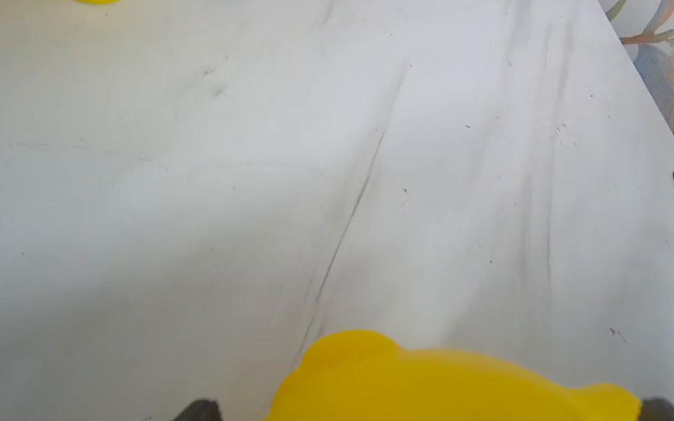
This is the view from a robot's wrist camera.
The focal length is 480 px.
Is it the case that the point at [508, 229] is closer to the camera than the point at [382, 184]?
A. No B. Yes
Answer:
A
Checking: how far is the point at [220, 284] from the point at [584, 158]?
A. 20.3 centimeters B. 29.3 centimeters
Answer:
B
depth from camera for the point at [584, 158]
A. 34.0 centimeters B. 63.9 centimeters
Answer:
A
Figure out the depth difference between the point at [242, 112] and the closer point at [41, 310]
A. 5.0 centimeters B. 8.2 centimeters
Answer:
A
